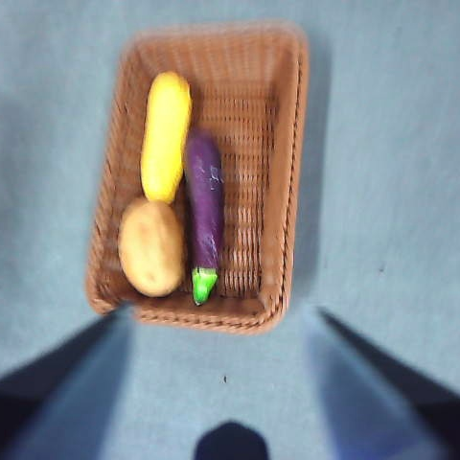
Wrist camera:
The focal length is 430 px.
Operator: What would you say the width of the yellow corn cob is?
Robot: Approx. 0.044 m
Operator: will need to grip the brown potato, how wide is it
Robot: Approx. 0.063 m
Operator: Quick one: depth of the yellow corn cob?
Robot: Approx. 0.441 m
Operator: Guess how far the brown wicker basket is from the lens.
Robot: Approx. 0.443 m
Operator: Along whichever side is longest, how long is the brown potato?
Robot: Approx. 0.092 m
